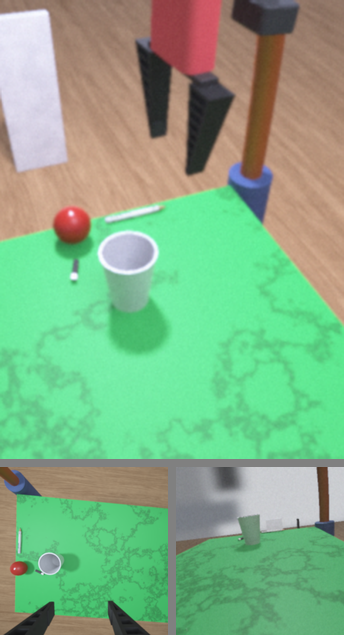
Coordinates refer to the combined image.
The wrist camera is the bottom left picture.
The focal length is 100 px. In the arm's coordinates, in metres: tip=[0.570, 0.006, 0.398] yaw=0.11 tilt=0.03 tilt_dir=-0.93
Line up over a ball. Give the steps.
Ball: at (18, 568)
Where the gripper would land: (85, 561)
Error right in the image ≈ -0.286 m
Error up in the image ≈ -0.017 m
Image right, in the arm's axes = (cos(yaw), sin(yaw)) = (cos(0.11), sin(0.11)) = (0.994, 0.110)
Image up, in the arm's axes = (-sin(yaw), cos(yaw)) = (-0.110, 0.994)
Move = error right * image right + error up * image up = -0.286 * (0.994, 0.110) + (-0.017) * (-0.110, 0.994) = (-0.282, -0.048) m
Goal = tip + move = (0.570, 0.006) + (-0.282, -0.048) = (0.288, -0.042) m
Distance to move = sqrt((-0.282)^2 + (-0.048)^2) = 0.286 m
Lined up before moving (within 0.02 m)? 0.286 >= 0.02, so no
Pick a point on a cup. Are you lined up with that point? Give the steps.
Cup: at (50, 563)
Where the gripper would land: (85, 561)
Error right in the image ≈ -0.162 m
Error up in the image ≈ -0.003 m
Image right, in the arm's axes = (cos(yaw), sin(yaw)) = (cos(0.11), sin(0.11)) = (0.994, 0.110)
Image up, in the arm's axes = (-sin(yaw), cos(yaw)) = (-0.110, 0.994)
Move = error right * image right + error up * image up = -0.162 * (0.994, 0.110) + (-0.003) * (-0.110, 0.994) = (-0.161, -0.021) m
Goal = tip + move = (0.570, 0.006) + (-0.161, -0.021) = (0.409, -0.015) m
Distance to move = sqrt((-0.161)^2 + (-0.021)^2) = 0.162 m
Lined up (within 0.02 m)? 0.162 >= 0.02, so no
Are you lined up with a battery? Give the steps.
Battery: at (39, 572)
Where the gripper would land: (85, 561)
Error right in the image ≈ -0.224 m
Error up in the image ≈ -0.048 m
Image right, in the arm's axes = (cos(yaw), sin(yaw)) = (cos(0.11), sin(0.11)) = (0.994, 0.110)
Image up, in the arm's axes = (-sin(yaw), cos(yaw)) = (-0.110, 0.994)
Move = error right * image right + error up * image up = -0.224 * (0.994, 0.110) + (-0.048) * (-0.110, 0.994) = (-0.217, -0.072) m
Goal = tip + move = (0.570, 0.006) + (-0.217, -0.072) = (0.353, -0.066) m
Distance to move = sqrt((-0.217)^2 + (-0.072)^2) = 0.229 m
Lined up (within 0.02 m)? 0.229 >= 0.02, so no
